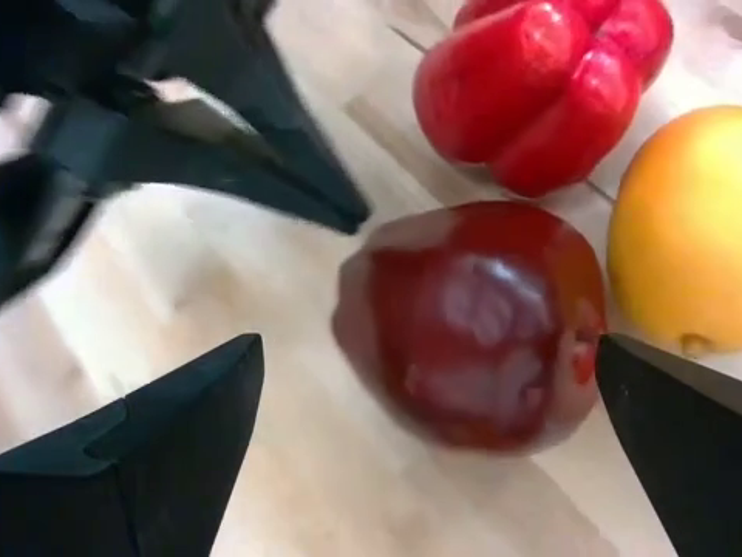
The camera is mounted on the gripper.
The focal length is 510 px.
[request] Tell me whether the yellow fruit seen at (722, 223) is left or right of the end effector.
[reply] Right
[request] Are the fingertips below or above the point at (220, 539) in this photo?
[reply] Above
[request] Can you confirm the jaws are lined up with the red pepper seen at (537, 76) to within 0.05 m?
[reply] No
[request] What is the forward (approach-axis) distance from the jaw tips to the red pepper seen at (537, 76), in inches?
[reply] 2.0 in
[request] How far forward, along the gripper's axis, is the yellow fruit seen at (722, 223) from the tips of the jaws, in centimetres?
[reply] 3.1 cm
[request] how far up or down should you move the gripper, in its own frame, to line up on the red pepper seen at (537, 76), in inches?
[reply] Up: 2.3 in
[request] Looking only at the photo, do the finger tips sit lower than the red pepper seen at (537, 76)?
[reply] Yes
